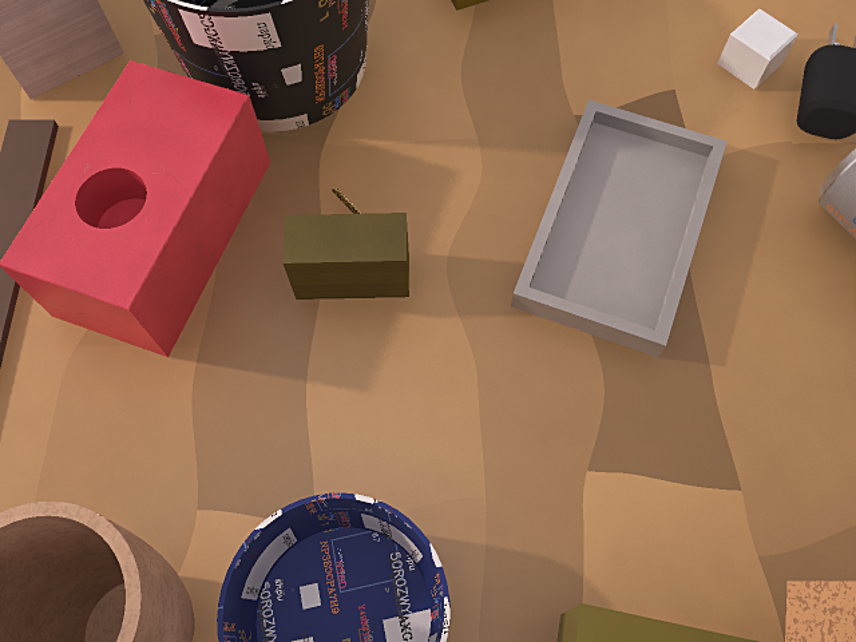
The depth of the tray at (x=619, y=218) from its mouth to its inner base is 0.009 meters.
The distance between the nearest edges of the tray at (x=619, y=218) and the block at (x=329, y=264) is 0.047 meters.
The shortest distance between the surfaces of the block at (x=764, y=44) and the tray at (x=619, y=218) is 0.048 meters.
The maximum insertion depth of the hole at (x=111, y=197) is 0.024 meters.
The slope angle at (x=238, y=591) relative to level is 82 deg.
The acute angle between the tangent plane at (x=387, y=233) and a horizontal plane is 0 deg.
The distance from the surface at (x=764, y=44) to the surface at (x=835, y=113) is 0.049 meters.
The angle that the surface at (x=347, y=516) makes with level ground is 80 deg.
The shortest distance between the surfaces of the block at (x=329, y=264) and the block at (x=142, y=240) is 0.034 meters.
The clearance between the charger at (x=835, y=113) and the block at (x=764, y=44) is 0.011 meters.
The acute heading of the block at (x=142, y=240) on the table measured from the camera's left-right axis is 70 deg.
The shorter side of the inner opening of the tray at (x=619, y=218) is 0.059 meters.
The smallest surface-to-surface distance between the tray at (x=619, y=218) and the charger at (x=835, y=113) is 0.042 meters.
